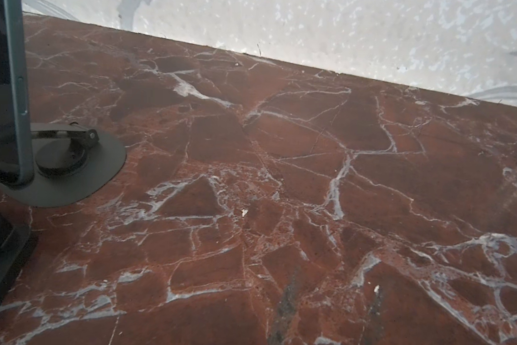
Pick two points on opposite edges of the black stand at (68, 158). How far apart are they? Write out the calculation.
Physical span ≈ 6.4 cm
Endpoints: (42, 206), (86, 128)
Span in pixels = sqrt((86 - 42)^2 + (206 - 128)^2) = 90 px
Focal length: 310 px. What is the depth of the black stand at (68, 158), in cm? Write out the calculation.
Distance from the camera = focal length * physical span / span in pixels = 310 * 6.4 / 90 = 22.0 cm
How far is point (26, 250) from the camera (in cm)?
18.3
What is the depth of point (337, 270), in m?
0.203
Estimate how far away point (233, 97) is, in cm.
32.1
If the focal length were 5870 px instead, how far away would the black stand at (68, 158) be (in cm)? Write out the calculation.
Distance from the camera = focal length * physical span / span in pixels = 5870 * 6.4 / 90 = 417.4 cm
